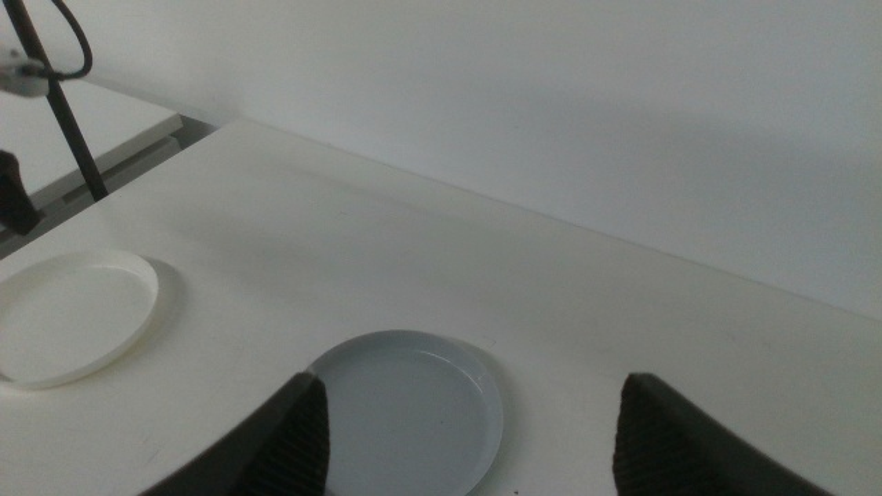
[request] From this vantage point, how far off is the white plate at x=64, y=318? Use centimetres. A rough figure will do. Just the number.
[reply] 63
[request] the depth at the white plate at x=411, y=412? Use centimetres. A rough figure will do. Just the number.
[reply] 53
